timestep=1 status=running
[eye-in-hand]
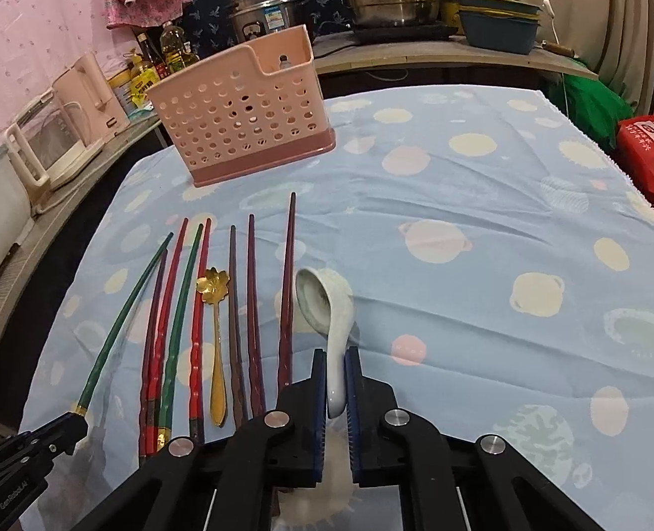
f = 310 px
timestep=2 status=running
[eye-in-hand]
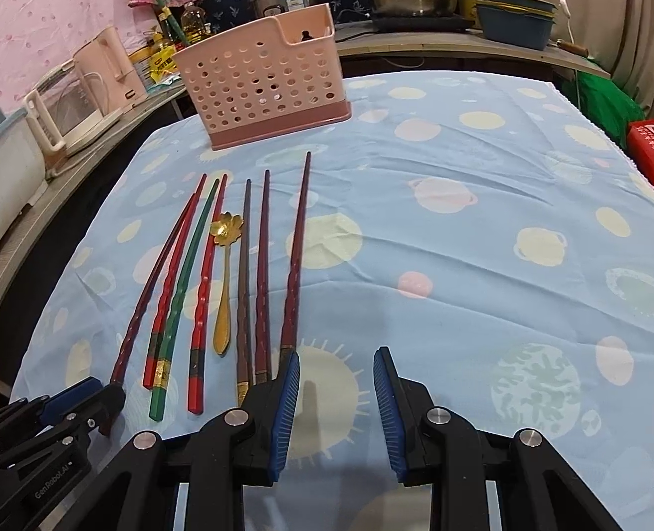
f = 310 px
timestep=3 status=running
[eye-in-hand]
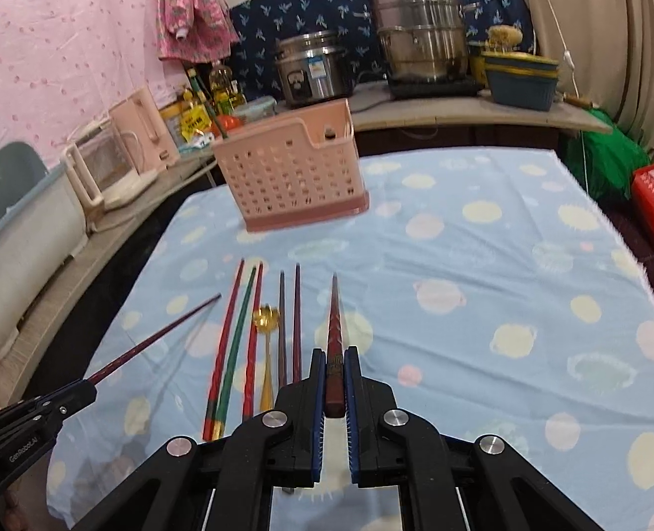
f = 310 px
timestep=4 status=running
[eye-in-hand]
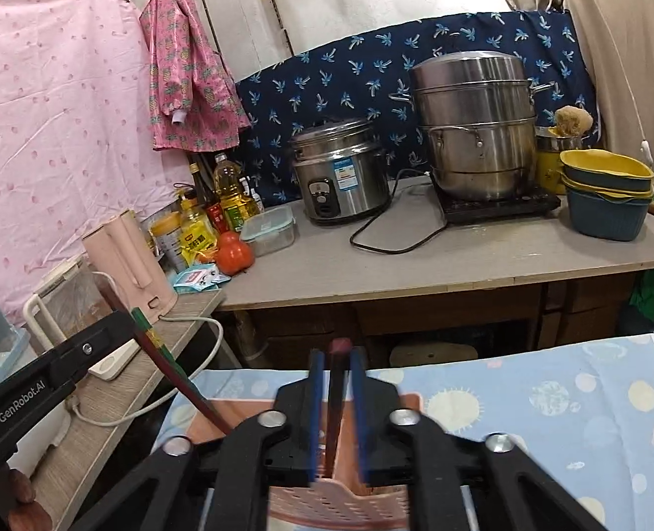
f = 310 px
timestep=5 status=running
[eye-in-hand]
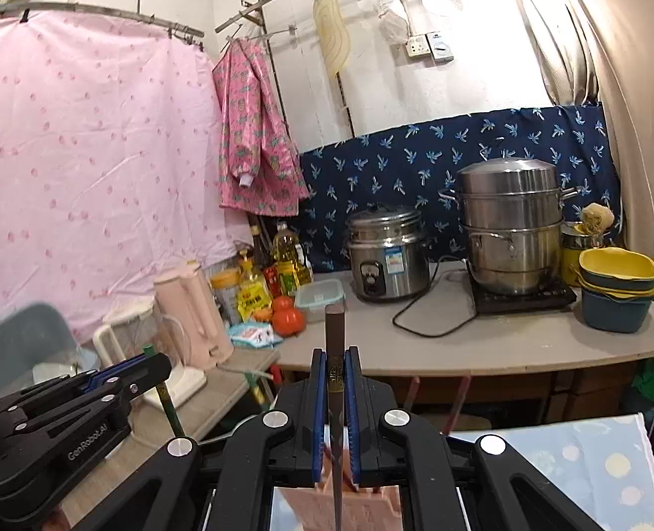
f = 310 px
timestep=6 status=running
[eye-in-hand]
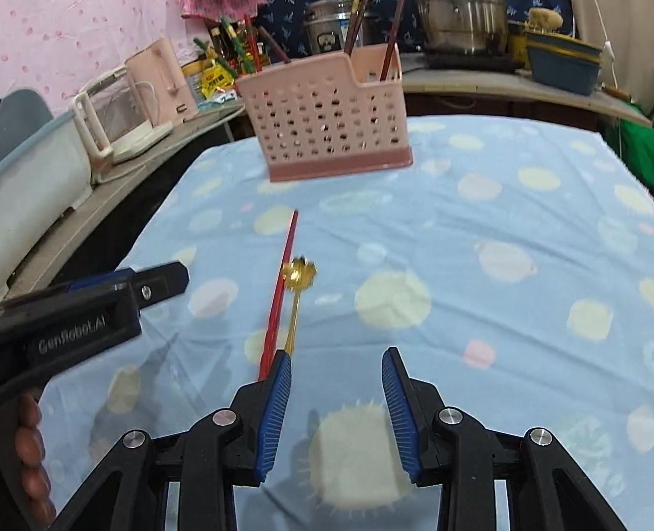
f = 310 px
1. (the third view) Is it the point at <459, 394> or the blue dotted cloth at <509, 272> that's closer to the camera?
the point at <459, 394>
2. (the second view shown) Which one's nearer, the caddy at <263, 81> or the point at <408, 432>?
the point at <408, 432>
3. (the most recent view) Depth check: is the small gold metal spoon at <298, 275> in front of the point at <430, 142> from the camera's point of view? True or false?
true
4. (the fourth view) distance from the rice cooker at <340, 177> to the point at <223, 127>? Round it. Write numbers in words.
fifty-two centimetres
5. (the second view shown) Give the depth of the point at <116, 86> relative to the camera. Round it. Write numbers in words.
fifty-four centimetres
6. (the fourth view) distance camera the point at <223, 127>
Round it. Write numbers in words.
ninety-six centimetres
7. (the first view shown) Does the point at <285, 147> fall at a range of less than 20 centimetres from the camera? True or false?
false
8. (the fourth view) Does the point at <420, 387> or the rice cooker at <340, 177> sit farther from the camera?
the rice cooker at <340, 177>
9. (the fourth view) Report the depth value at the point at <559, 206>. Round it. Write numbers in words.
fifty-four centimetres
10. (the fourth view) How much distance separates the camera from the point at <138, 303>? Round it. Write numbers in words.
fifty-seven centimetres
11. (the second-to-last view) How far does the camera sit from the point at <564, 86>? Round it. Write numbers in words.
seventy-one centimetres
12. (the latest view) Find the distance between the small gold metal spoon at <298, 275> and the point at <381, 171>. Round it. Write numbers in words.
eighteen centimetres
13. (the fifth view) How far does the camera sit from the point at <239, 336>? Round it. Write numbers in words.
eighty-two centimetres
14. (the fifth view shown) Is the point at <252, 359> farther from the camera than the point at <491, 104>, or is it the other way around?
the point at <491, 104>
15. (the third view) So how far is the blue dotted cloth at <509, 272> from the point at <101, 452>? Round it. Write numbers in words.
forty-six centimetres
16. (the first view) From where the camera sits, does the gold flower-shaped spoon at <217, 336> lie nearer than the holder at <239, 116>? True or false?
true
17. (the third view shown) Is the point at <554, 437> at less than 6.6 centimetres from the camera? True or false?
false
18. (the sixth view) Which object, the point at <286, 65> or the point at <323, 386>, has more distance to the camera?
the point at <286, 65>
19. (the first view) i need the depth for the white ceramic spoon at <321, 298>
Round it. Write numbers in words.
fifteen centimetres
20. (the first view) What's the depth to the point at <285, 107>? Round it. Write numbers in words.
thirty centimetres
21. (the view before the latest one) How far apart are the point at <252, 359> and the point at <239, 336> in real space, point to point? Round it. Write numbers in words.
fourteen centimetres
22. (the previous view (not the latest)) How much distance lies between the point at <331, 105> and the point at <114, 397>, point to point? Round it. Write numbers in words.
one hundred twenty-eight centimetres
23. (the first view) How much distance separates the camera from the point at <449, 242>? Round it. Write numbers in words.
twenty-one centimetres
